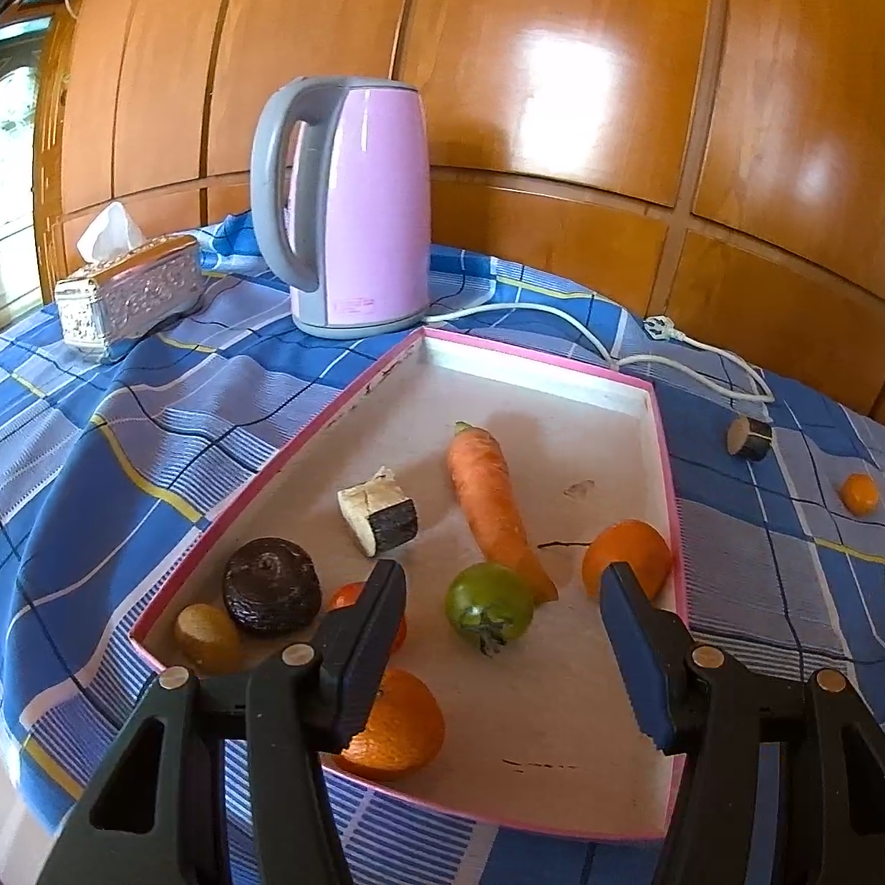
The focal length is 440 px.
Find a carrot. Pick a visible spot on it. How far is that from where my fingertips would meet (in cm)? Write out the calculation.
Where the fingertips would meet: pixel (500, 567), depth ~ 13.1 cm
Carrot: pixel (478, 469), depth ~ 20.7 cm
Forward = object depth - fingertip depth = 20.7 - 13.1 = 7.6 cm
Right of the fingertips ~ -1.0 cm
Down from the fingertips ~ -2.7 cm
Distance = sqrt(forward**2 + right**2 + down**2) = sqrt(7.6**2 + (-1.0)**2 + (-2.7)**2) = 8.1 cm
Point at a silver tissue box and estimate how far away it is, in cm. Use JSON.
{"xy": [168, 291], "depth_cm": 36.2}
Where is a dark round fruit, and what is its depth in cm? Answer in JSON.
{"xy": [272, 592], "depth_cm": 13.8}
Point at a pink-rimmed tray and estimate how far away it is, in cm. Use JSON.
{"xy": [546, 750], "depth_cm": 12.8}
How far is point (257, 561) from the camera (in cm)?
14.7
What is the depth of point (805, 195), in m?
0.37
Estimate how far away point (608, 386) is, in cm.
32.0
